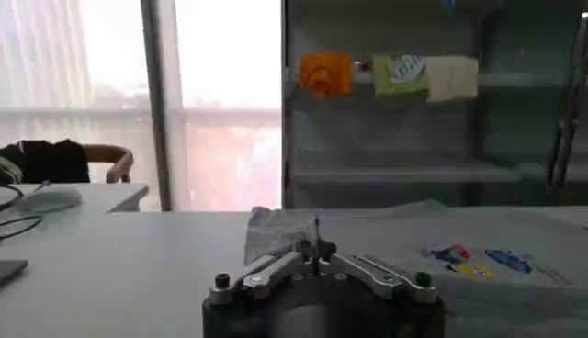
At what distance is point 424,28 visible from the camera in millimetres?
1414

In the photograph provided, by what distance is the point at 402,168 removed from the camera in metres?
1.215

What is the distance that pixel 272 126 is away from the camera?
1.664 m

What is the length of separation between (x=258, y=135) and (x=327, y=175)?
677mm

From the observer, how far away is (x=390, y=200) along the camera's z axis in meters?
1.544

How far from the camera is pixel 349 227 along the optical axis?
0.520 meters

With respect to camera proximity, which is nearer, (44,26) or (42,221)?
(42,221)

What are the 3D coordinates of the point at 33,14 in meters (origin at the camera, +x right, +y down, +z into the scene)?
(-1.365, -0.828, 1.578)

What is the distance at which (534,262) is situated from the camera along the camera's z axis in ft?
1.343

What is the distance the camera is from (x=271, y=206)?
176.7 cm

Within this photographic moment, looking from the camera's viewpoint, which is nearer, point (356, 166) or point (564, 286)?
point (564, 286)

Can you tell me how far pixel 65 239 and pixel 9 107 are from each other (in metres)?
1.788

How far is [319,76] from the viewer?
3.398ft

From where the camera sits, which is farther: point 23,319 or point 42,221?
point 42,221

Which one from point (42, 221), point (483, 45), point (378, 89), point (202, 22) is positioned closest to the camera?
point (42, 221)

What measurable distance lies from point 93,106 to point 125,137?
23.9 centimetres

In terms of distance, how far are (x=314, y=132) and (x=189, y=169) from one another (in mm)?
768

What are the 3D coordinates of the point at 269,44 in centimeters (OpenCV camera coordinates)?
(-13.1, -66.6, 156.9)

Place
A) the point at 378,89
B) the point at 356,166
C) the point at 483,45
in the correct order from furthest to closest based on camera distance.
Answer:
the point at 483,45
the point at 356,166
the point at 378,89

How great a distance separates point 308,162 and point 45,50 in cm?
155.9

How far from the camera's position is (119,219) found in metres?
0.547

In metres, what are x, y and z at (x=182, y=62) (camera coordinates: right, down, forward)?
(-0.601, -0.587, 1.612)

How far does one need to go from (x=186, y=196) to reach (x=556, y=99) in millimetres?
1791
